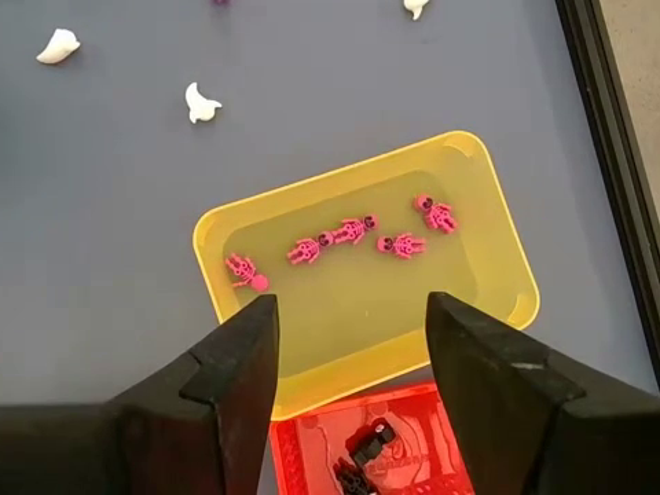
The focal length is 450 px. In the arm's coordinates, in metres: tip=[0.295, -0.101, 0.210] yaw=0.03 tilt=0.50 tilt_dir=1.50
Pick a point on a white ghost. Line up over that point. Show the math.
White ghost: pixel (202, 107)
Spot straight below the gripper: (307, 312)
Gap right in the picture ≈ -0.075 m
Gap up in the picture ≈ 0.144 m
Picture right, in the arm's axes = (cos(yaw), sin(yaw)) = (cos(0.03), sin(0.03)) = (1.000, 0.030)
Picture up, in the arm's axes = (-sin(yaw), cos(yaw)) = (-0.030, 1.000)
Move = gap right · picture right + gap up · picture up = -0.075 · (1.000, 0.030) + 0.144 · (-0.030, 1.000) = (-0.079, 0.142) m
New position = tip + move = (0.295, -0.101) + (-0.079, 0.142) = (0.216, 0.041) m
Length of the move = √((-0.079)² + 0.142²) = 0.162 m
Lined up before the move (within 0.02 m)? 0.162 ≥ 0.02, so no
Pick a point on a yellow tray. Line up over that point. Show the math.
Yellow tray: pixel (352, 297)
Spot straight below the gripper: (307, 312)
Gap right in the picture ≈ 0.032 m
Gap up in the picture ≈ 0.011 m
Picture right, in the arm's axes = (cos(yaw), sin(yaw)) = (cos(0.03), sin(0.03)) = (1.000, 0.030)
Picture up, in the arm's axes = (-sin(yaw), cos(yaw)) = (-0.030, 1.000)
Move = gap right · picture right + gap up · picture up = 0.032 · (1.000, 0.030) + 0.011 · (-0.030, 1.000) = (0.032, 0.012) m
New position = tip + move = (0.295, -0.101) + (0.032, 0.012) = (0.327, -0.089) m
Length of the move = √(0.032² + 0.012²) = 0.034 m
Lined up before the move (within 0.02 m)? 0.034 ≥ 0.02, so no
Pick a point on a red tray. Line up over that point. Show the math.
Red tray: pixel (418, 466)
Spot straight below the gripper: (307, 312)
Gap right in the picture ≈ 0.080 m
Gap up in the picture ≈ -0.109 m
Picture right, in the arm's axes = (cos(yaw), sin(yaw)) = (cos(0.03), sin(0.03)) = (1.000, 0.030)
Picture up, in the arm's axes = (-sin(yaw), cos(yaw)) = (-0.030, 1.000)
Move = gap right · picture right + gap up · picture up = 0.080 · (1.000, 0.030) + (-0.109) · (-0.030, 1.000) = (0.083, -0.107) m
New position = tip + move = (0.295, -0.101) + (0.083, -0.107) = (0.378, -0.208) m
Length of the move = √(0.083² + (-0.107)²) = 0.135 m
Lined up before the move (within 0.02 m)? 0.135 ≥ 0.02, so no
